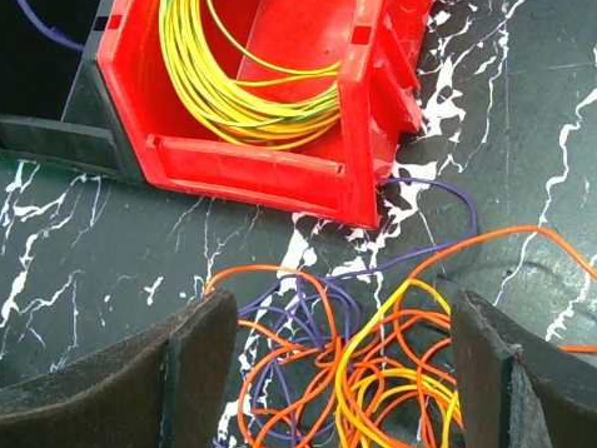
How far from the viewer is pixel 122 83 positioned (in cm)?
24.1

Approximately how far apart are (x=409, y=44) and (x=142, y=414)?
0.197m

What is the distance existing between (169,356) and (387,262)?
0.154 meters

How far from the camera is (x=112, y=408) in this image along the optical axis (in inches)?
3.16

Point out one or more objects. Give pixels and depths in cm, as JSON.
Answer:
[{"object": "yellow coil", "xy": [212, 108], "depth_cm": 25.0}]

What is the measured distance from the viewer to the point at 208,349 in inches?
4.96

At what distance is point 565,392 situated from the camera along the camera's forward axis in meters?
0.072

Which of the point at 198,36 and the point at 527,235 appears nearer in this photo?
the point at 527,235

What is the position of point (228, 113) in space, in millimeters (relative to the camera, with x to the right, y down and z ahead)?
(-30, -49, 246)

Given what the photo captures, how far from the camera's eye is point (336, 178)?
0.215 m

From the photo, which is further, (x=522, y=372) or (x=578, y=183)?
(x=578, y=183)

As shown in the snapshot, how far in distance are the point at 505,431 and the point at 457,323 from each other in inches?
1.83

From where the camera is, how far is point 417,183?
24.6 centimetres

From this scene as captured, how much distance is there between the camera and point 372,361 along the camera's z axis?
0.756 ft

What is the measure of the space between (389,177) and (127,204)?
15.7 centimetres

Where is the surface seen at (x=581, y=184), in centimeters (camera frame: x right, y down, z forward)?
(11.8, -1.7, 21.3)

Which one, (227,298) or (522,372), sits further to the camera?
(227,298)

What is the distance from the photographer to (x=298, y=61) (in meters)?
0.287
